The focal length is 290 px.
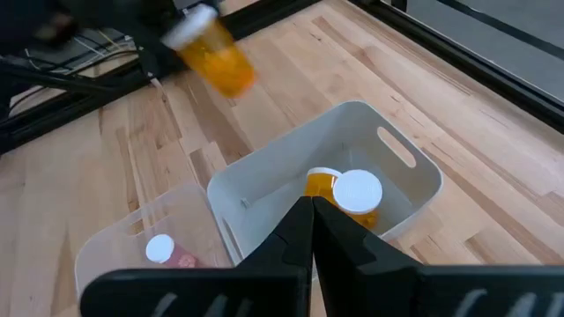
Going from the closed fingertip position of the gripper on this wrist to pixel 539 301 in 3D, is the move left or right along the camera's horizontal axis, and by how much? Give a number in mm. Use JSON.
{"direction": "right", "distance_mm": 20}

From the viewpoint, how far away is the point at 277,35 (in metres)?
0.559

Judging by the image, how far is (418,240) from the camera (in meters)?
0.296

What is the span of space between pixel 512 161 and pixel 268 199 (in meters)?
0.287

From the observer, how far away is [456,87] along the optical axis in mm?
400

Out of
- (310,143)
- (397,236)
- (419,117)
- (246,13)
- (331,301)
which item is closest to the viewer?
(331,301)

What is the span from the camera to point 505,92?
37.5 centimetres

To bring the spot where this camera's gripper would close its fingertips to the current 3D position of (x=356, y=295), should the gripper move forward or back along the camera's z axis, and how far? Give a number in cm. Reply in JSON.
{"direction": "back", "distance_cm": 5.2}

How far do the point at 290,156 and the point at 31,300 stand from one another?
357 millimetres

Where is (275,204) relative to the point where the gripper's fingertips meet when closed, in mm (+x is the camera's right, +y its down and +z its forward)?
(-26, 37, 239)

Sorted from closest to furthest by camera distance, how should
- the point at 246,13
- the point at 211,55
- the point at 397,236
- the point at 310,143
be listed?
the point at 211,55 → the point at 397,236 → the point at 310,143 → the point at 246,13

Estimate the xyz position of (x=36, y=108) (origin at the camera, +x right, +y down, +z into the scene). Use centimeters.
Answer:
(-48.4, -9.8, 54.2)

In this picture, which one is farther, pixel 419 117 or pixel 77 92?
pixel 77 92

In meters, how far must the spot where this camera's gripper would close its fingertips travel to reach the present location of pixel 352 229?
0.034

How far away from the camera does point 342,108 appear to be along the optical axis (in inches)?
12.43

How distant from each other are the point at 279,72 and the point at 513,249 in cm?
39.9

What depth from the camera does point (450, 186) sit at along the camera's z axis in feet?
1.057

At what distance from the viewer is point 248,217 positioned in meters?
0.345

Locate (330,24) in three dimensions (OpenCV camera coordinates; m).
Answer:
(0.082, -0.260, 0.546)

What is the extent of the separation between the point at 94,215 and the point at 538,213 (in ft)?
1.762

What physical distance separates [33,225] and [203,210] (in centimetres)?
26.5

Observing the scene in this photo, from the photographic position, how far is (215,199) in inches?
11.35

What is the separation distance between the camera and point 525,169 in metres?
0.316

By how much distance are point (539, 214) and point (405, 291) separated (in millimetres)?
348

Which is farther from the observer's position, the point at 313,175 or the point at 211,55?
the point at 313,175

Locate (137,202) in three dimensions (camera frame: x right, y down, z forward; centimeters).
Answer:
(-20.9, 5.9, 39.5)

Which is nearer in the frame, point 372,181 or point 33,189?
point 372,181
